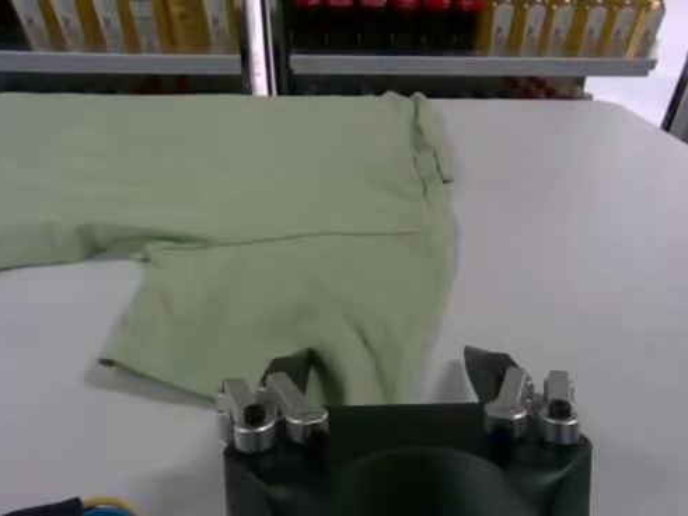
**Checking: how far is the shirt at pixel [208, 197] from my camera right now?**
36.4 cm

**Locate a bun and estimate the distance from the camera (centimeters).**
can't see any bun

